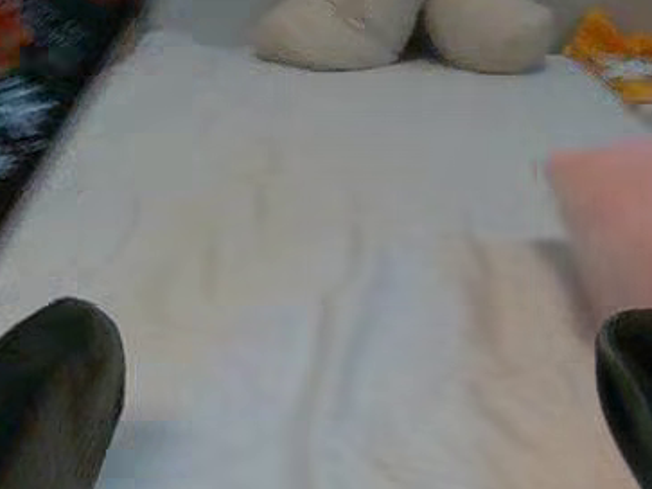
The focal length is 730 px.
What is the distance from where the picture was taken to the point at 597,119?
94.6cm

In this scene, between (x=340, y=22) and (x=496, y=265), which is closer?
(x=496, y=265)

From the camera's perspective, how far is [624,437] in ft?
0.323

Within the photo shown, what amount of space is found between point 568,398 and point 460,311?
0.106 meters

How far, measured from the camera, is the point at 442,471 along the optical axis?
0.365 metres

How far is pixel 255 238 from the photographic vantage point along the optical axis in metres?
0.595

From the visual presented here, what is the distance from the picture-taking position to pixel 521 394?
427 millimetres

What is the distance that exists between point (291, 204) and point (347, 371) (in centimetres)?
25.8

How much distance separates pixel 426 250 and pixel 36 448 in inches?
21.07

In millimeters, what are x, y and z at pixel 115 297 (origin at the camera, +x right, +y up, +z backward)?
(-146, -37, -497)

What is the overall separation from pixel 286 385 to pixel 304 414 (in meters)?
0.027

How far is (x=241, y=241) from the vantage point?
1.936 ft

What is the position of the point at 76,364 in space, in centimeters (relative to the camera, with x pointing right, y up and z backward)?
(-2.9, -1.4, -8.4)

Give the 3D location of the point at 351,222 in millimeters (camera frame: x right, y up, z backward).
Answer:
(21, 18, -636)

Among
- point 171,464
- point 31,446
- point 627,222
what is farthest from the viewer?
point 627,222

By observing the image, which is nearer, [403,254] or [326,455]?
[326,455]

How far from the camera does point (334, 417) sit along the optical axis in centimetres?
39.6

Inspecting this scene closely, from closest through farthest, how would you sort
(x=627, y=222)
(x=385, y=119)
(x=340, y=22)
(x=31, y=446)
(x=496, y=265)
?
(x=31, y=446), (x=627, y=222), (x=496, y=265), (x=385, y=119), (x=340, y=22)

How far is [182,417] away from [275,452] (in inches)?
2.19

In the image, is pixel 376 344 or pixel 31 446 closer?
pixel 31 446

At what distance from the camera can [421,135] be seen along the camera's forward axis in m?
0.861

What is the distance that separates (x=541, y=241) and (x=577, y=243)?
0.425ft

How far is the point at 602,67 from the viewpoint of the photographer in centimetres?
119.1
